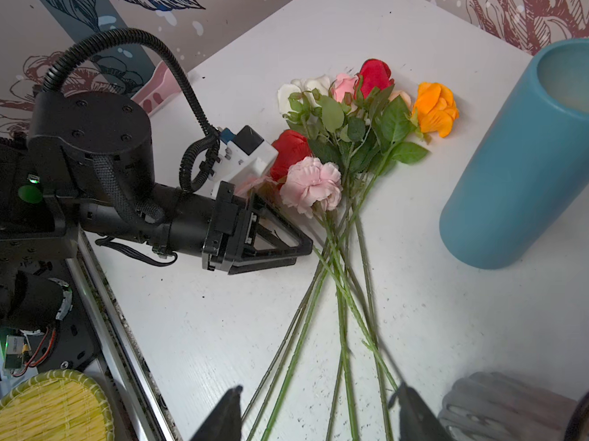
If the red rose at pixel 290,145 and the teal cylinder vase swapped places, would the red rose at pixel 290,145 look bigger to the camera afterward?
yes
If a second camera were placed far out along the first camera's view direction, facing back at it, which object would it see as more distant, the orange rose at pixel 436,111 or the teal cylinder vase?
the teal cylinder vase
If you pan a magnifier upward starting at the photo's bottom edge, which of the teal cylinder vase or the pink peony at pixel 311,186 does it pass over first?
the pink peony
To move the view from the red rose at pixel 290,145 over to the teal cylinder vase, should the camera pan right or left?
right
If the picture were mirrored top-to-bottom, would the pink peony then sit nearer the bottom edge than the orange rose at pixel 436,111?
no
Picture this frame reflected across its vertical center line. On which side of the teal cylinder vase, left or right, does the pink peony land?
right
